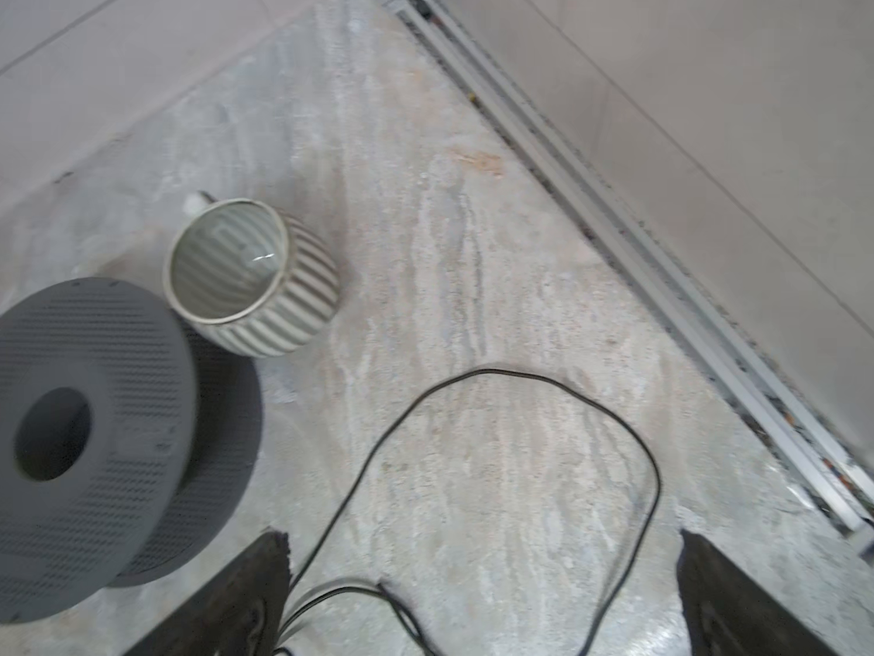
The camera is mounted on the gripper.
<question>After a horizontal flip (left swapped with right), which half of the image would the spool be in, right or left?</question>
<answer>right</answer>
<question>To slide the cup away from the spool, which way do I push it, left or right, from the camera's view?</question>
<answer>right</answer>
